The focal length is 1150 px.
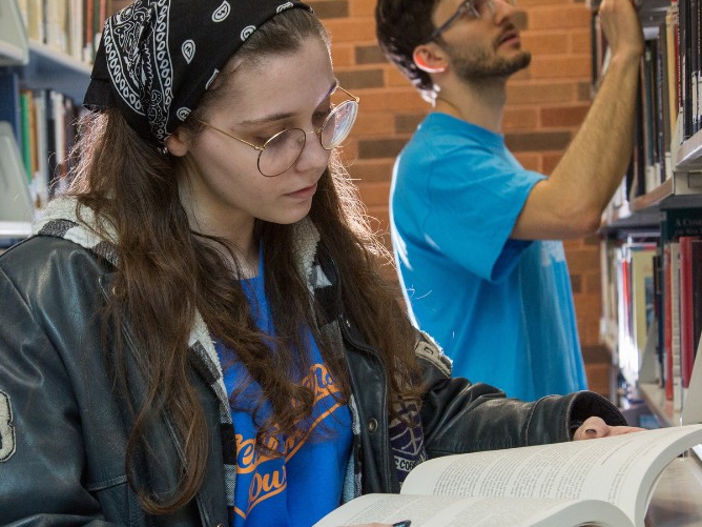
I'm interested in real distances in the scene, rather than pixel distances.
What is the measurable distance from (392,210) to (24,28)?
97 cm

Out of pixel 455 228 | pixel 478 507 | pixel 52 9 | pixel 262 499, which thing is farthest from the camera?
pixel 52 9

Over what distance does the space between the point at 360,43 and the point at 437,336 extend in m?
2.00

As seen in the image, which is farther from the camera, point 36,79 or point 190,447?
point 36,79

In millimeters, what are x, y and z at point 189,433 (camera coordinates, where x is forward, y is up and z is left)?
(1145, -171, 162)

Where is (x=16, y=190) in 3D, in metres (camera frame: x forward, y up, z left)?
(2.62, 0.17, 0.78)

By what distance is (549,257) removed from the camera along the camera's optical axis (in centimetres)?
232

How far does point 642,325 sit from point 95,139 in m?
1.68

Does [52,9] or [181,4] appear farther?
[52,9]

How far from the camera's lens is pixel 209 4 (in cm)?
121

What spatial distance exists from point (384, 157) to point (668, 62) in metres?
2.00

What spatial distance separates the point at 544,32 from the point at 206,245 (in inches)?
110

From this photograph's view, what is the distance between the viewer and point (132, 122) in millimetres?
1297

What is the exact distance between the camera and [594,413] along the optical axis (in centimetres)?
137

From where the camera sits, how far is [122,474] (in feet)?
3.71

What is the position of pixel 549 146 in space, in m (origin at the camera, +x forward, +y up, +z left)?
(3.87, 0.38, -0.65)

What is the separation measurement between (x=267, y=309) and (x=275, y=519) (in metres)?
0.25

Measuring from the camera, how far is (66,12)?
3070mm

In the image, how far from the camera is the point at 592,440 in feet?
3.95

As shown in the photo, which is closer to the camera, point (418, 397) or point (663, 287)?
point (418, 397)

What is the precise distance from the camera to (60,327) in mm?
1122

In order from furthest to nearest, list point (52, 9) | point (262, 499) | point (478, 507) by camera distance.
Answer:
1. point (52, 9)
2. point (262, 499)
3. point (478, 507)

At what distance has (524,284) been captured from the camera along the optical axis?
2.24 meters
